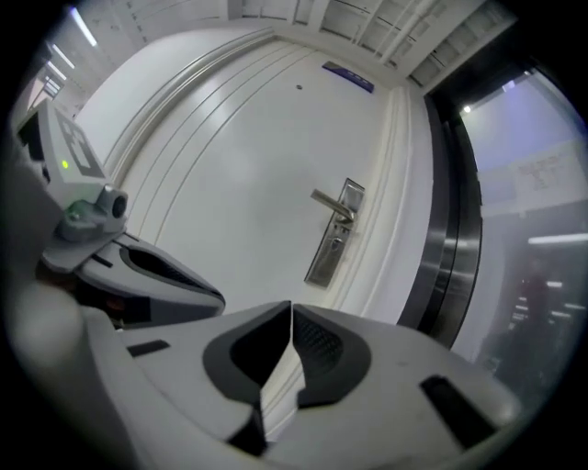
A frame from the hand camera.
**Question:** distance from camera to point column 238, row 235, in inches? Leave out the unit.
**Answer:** 13.4

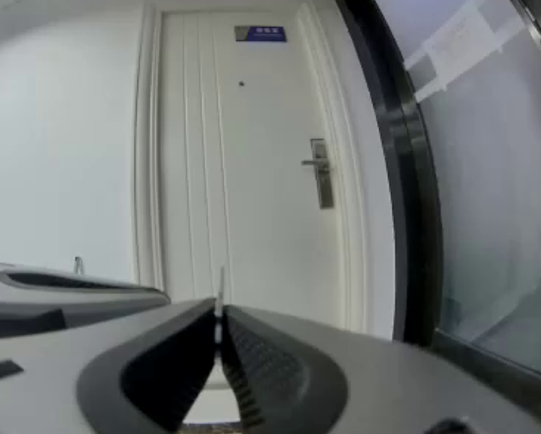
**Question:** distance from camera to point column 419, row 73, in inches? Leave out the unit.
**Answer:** 34.4

